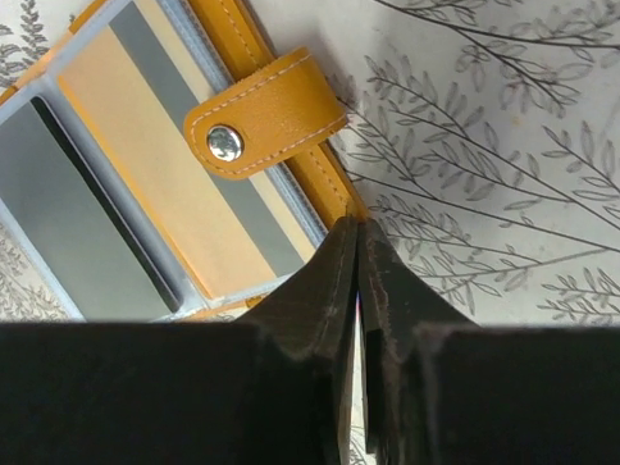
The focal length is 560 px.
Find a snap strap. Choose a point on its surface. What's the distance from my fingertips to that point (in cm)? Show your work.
Where the fingertips would meet: at (358, 232), depth ≈ 14.9 cm
Snap strap: at (265, 113), depth ≈ 12.9 cm
Forward = object depth − fingertip depth = 12.9 − 14.9 = -2.0 cm
Right of the fingertips ≈ -2.1 cm
Down from the fingertips ≈ -3.0 cm
Straight-line distance = √(forward² + right² + down²) = √((-2.0)² + (-2.1)² + (-3.0)²) = 4.2 cm
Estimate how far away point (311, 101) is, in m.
0.13
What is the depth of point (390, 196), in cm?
14.7
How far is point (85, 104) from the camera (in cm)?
16.8
